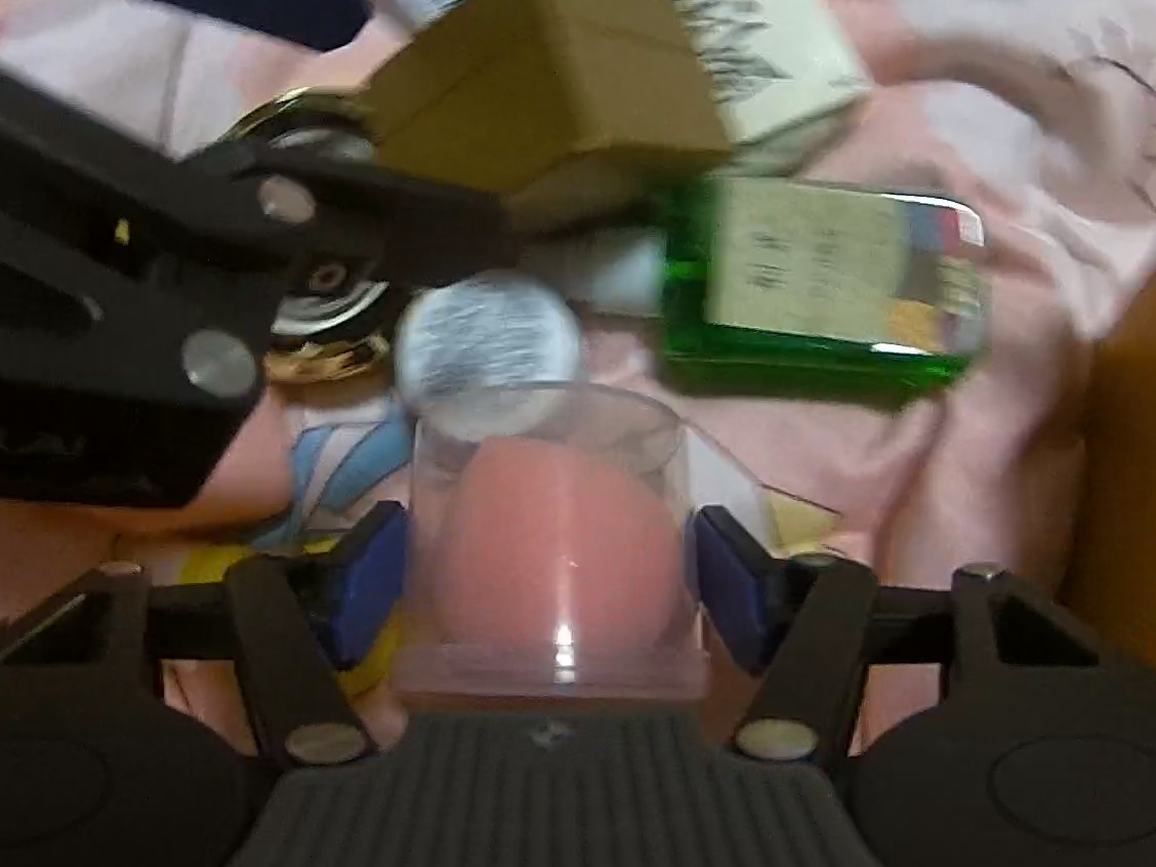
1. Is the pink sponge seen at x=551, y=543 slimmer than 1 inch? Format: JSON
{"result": false}
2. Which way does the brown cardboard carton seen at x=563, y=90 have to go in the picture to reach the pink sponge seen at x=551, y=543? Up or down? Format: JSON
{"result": "down"}
